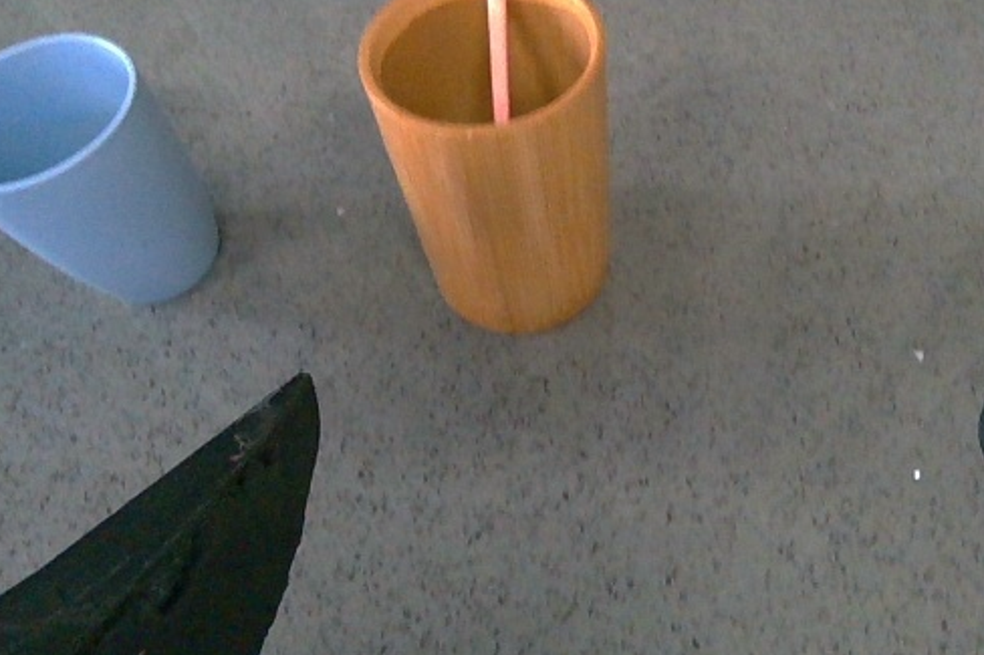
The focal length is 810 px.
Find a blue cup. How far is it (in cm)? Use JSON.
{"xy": [51, 138], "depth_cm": 33.2}
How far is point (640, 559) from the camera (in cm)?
28.6
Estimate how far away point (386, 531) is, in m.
0.298
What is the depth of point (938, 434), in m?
0.305
